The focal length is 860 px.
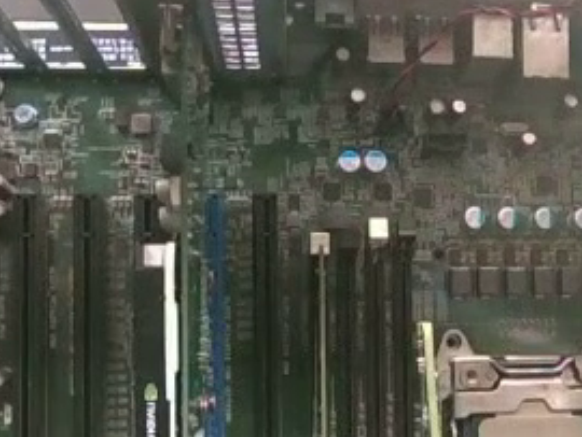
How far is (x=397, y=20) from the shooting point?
309mm

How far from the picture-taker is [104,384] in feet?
0.993

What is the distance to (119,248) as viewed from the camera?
31.3 cm

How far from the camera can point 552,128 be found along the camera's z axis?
1.052ft

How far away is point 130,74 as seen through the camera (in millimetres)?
319

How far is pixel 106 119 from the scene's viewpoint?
32.1cm

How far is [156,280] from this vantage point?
242mm

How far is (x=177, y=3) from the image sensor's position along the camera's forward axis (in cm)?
25.4

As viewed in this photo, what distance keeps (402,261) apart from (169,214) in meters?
0.093

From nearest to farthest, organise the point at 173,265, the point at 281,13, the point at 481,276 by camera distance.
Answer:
the point at 173,265 < the point at 281,13 < the point at 481,276

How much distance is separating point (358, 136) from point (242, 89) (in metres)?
0.046

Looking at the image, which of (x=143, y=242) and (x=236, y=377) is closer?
(x=143, y=242)

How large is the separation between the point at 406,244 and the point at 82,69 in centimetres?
12.9

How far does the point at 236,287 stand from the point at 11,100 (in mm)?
103

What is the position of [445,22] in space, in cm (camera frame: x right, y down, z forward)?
(5.5, -6.9, 30.7)

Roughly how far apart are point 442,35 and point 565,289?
0.102 meters

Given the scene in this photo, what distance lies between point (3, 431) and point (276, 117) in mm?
147

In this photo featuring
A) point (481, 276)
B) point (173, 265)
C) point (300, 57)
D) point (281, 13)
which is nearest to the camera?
point (173, 265)

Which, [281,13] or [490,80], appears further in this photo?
[490,80]

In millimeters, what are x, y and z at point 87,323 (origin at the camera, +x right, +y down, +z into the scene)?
(-70, 37, 305)

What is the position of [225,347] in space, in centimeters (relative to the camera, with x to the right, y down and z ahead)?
(-2.3, 4.6, 30.6)

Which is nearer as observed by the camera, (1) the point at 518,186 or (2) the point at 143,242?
(2) the point at 143,242

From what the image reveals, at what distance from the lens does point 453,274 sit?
0.306 meters
